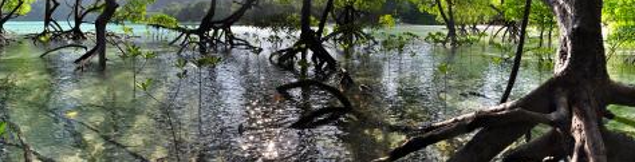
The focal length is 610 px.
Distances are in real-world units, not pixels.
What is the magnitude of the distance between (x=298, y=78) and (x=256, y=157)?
8207 mm

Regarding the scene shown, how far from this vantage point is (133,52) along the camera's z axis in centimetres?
1467

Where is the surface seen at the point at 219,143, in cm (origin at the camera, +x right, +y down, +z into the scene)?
(-128, 82, 793)

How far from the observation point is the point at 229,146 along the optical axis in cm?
777

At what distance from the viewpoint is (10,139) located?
7646mm

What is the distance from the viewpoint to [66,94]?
465 inches

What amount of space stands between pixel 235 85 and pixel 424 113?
5.29m

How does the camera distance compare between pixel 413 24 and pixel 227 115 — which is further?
pixel 413 24

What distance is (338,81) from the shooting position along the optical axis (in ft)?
48.1

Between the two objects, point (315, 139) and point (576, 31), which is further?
point (315, 139)

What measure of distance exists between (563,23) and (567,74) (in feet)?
1.39

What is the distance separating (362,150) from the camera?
7.65 m

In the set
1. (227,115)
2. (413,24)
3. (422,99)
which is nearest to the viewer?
(227,115)

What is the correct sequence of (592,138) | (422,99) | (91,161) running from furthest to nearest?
(422,99) > (91,161) > (592,138)

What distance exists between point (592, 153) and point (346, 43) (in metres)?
20.8

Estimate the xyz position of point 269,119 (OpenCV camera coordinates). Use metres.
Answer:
(-0.75, 0.61, 9.60)

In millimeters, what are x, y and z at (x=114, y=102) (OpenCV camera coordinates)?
(-3674, 388, 10999)

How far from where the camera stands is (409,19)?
255ft

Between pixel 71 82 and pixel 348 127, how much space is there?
7670mm

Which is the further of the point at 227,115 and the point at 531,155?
the point at 227,115

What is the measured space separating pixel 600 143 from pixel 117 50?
936 inches

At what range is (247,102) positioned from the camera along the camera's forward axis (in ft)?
37.4

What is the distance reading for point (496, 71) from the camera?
17147 mm
